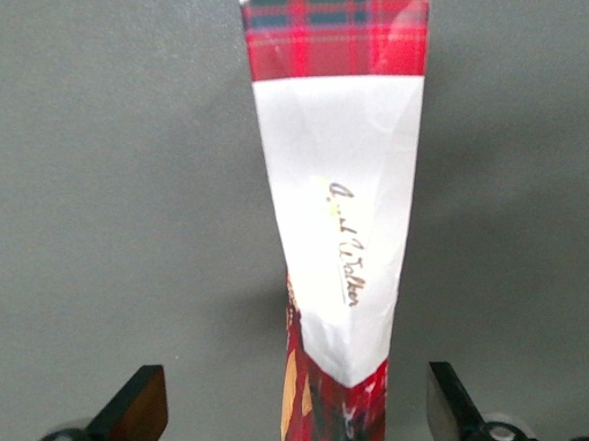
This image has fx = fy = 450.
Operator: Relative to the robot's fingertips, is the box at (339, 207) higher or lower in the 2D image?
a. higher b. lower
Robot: a.
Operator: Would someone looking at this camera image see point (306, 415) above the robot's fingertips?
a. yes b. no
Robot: b.
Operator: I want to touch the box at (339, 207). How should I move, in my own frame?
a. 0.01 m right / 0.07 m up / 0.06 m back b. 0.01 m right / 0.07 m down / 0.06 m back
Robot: a.
